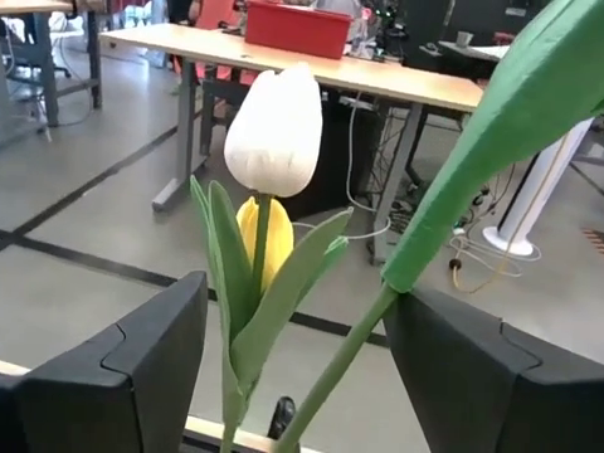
Query: How far apart are the spot at pixel (235, 217) and the spot at pixel (447, 137) in real space, point to point, in meters? Digits only.
Result: 4.19
Query: What is the distance between the camera and the spot at pixel (447, 137), in meters? Digits only.
Result: 4.01
Query: Of the two, the spot at pixel (515, 402) and the spot at pixel (546, 166), which is closest to the camera?
Result: spot at pixel (515, 402)
Query: which is nearer, the spot at pixel (72, 286) or the spot at pixel (151, 209)
Result: spot at pixel (72, 286)
